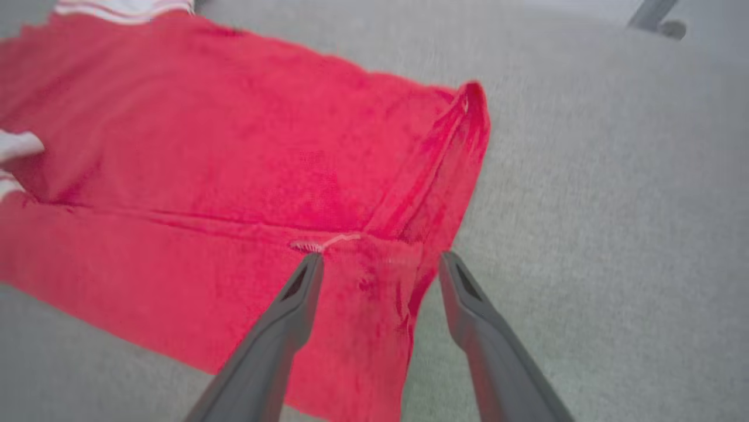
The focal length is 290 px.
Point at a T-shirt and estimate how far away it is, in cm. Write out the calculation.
Location: (205, 146)
Opposite edges: (169, 356), (260, 36)
Span in the image = √((260 - 169)² + (356 - 36)²) = 333 px
Physical span ≈ 24.3 cm
Depth = focal length × physical span / span in the image = 290 × 24.3 / 333 = 21.2 cm
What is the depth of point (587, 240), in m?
0.17
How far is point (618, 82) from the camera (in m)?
0.22
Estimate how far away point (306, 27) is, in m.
0.26
